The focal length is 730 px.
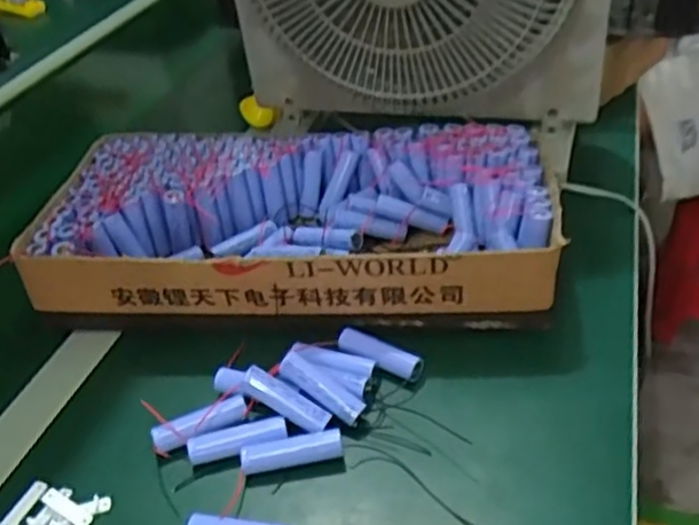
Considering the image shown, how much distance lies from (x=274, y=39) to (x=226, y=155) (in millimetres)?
130

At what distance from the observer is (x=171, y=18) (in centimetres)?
138.2

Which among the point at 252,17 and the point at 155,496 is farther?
the point at 252,17

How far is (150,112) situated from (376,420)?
1284 millimetres

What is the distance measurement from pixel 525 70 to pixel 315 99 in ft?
0.74

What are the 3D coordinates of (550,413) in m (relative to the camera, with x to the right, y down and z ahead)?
(0.137, 0.103, 0.498)

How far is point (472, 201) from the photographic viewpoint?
611 millimetres

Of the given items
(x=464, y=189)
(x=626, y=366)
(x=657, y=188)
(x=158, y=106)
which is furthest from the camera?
(x=158, y=106)

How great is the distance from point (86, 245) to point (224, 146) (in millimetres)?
167

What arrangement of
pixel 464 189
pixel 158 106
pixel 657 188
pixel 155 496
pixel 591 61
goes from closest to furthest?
pixel 155 496 < pixel 464 189 < pixel 591 61 < pixel 657 188 < pixel 158 106

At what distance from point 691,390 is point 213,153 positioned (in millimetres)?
1111

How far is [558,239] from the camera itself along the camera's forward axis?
0.51 m

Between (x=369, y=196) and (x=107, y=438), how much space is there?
308 millimetres

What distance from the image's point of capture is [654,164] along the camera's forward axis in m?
1.14

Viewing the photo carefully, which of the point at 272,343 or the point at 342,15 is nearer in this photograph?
the point at 272,343

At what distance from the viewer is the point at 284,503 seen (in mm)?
459

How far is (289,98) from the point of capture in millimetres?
792

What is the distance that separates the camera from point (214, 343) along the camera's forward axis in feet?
1.86

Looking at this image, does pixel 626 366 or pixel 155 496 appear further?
pixel 626 366

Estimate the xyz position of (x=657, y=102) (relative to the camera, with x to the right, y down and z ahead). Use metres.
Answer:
(0.449, -0.233, 1.067)

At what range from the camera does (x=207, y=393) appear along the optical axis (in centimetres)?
52.5

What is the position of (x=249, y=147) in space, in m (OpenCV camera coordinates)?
(-0.093, -0.107, 0.680)

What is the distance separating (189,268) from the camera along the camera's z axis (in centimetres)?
54.0
